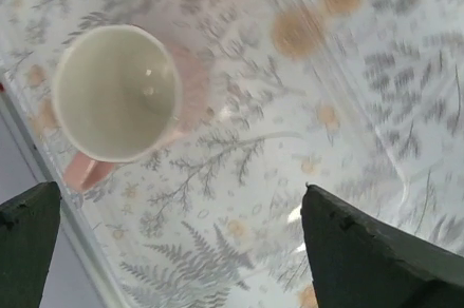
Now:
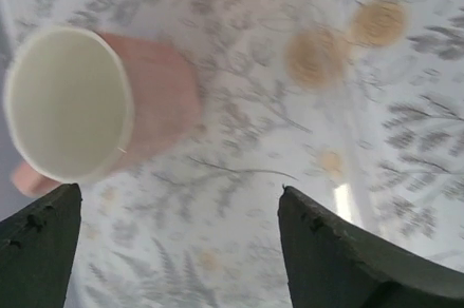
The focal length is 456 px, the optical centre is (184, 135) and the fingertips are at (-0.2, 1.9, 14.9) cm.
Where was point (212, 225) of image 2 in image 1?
[235, 194]
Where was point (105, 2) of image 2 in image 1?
[98, 20]
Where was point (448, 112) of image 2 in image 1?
[409, 56]
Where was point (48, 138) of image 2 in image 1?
[95, 132]
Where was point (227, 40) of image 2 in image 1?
[219, 32]
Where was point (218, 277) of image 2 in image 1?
[248, 240]
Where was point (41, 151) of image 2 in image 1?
[92, 142]
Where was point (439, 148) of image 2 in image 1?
[410, 83]
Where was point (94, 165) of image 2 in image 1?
[140, 150]
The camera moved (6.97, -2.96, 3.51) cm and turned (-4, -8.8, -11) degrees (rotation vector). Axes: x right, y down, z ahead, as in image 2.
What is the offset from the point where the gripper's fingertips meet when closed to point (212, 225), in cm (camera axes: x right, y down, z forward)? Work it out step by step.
In image 1: (235, 194)
Lens distortion: small
Without the rotation = (235, 194) rotated by (4, 8.8, 11) degrees = (297, 179)
Shift in x = 297 - 212 = 85 px
Pixels from centre = 297 - 184 = 113 px
Depth = (focal length * move right - pixels from centre * move ahead) / shift = (456 * 6.97 - 113 * 3.51) / 85 = (3178.32 - 396.63) / 85 = 2781.69 / 85 = 32.7 cm
Right of the camera = (x - centre x) * depth / focal length = (212 - 184) * 32.7 / 456 = 2.0 cm
Down from the camera = (y - centre y) * depth / focal length = (225 - 135) * 32.7 / 456 = 6.5 cm
Offset = (right, down, depth) - fingertips = (2.0, 6.5, 32.7) - (-0.2, 1.9, 14.9) = (2.2, 4.6, 17.8) cm
Between the fingers? no
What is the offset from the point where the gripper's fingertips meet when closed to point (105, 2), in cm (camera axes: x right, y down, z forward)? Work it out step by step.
In image 1: (98, 20)
Lens distortion: small
Without the rotation = (98, 20) rotated by (4, 8.8, 11) degrees = (194, -20)
Shift in x = 194 - 105 = 89 px
Pixels from centre = 194 - 184 = 10 px
Depth = (focal length * move right - pixels from centre * move ahead) / shift = (456 * 6.97 - 10 * 3.51) / 89 = (3178.32 - 35.1) / 89 = 3143.22 / 89 = 35.3 cm
Right of the camera = (x - centre x) * depth / focal length = (105 - 184) * 35.3 / 456 = -6.1 cm
Down from the camera = (y - centre y) * depth / focal length = (2 - 135) * 35.3 / 456 = -10.3 cm
Offset = (right, down, depth) - fingertips = (-6.1, -10.3, 35.3) - (-0.2, 1.9, 14.9) = (-5.9, -12.2, 20.4) cm
Between the fingers? no
